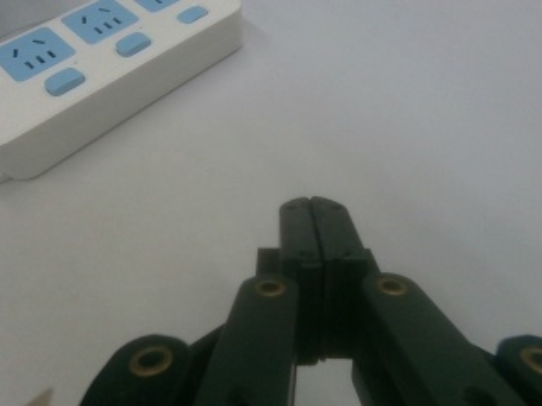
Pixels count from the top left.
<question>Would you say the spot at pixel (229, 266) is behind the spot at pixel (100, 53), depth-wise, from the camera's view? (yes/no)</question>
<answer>No</answer>
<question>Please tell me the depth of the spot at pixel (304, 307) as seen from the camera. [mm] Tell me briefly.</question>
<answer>About 81 mm.</answer>
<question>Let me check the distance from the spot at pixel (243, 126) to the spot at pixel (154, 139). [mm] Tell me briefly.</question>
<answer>roughly 50 mm</answer>
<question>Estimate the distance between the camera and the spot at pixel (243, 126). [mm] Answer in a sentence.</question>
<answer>It's about 215 mm away.</answer>
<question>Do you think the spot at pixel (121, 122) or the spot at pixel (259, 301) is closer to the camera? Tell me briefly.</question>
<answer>the spot at pixel (259, 301)</answer>
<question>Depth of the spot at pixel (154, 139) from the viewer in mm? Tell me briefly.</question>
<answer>Approximately 209 mm.</answer>
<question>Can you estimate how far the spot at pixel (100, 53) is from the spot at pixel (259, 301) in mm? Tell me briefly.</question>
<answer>Roughly 189 mm in a straight line.</answer>
